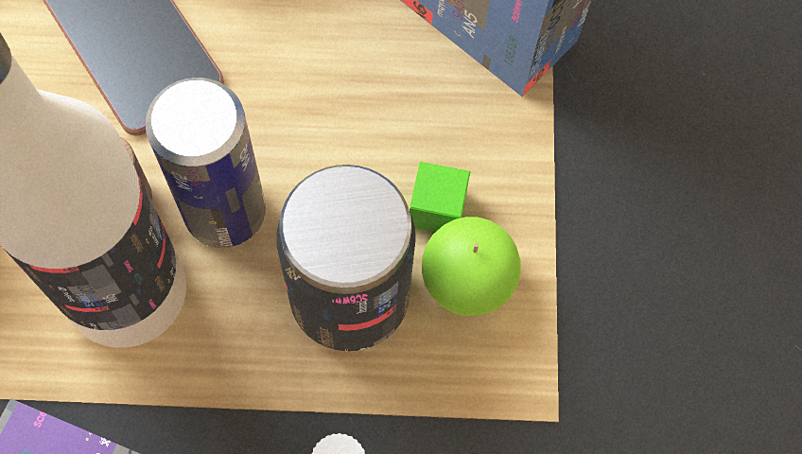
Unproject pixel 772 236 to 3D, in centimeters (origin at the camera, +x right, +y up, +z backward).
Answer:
(24.2, -0.6, -71.4)

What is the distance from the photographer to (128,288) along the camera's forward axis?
1.932 ft

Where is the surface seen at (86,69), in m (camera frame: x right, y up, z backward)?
(-0.211, 0.106, -0.735)

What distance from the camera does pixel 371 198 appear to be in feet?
1.898

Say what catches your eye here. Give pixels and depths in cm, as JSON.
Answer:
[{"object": "jar", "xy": [346, 256], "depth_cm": 56.6}, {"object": "can", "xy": [207, 160], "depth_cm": 57.7}]

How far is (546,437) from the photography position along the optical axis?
66.3cm

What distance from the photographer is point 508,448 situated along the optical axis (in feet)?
2.165

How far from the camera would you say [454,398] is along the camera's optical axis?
0.668m

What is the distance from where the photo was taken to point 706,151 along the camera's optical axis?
73.5 centimetres

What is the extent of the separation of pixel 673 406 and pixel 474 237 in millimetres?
163

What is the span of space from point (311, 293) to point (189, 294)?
0.453 ft

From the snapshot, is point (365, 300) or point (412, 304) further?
point (412, 304)

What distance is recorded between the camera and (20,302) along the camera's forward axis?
26.88 inches

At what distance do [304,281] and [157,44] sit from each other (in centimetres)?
25.0

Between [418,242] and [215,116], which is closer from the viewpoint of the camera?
[215,116]

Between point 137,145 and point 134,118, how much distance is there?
1.7 cm

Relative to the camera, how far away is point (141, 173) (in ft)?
2.220

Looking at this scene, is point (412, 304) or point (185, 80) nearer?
point (185, 80)
